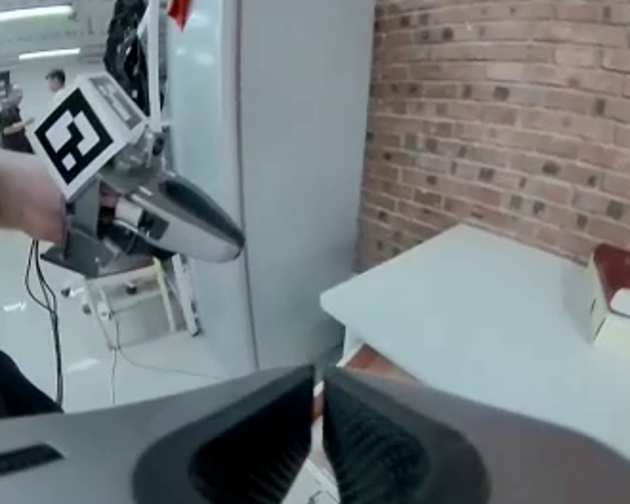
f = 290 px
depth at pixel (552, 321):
424 mm
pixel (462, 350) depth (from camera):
387 mm
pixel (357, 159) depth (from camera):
990 mm
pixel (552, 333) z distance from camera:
398 mm
